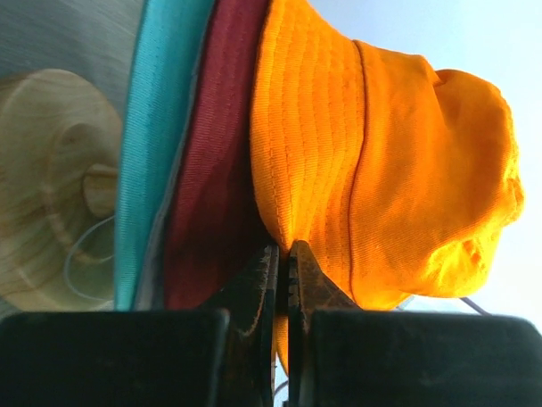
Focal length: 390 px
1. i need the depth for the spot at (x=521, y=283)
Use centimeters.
83.4 cm
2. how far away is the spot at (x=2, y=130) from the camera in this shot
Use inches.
7.5 in
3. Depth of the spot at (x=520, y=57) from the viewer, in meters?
0.765 m
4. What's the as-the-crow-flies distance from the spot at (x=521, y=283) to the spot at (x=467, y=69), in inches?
19.1 in
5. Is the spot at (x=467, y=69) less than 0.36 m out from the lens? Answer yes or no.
no
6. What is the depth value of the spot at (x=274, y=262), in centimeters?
11.6 cm
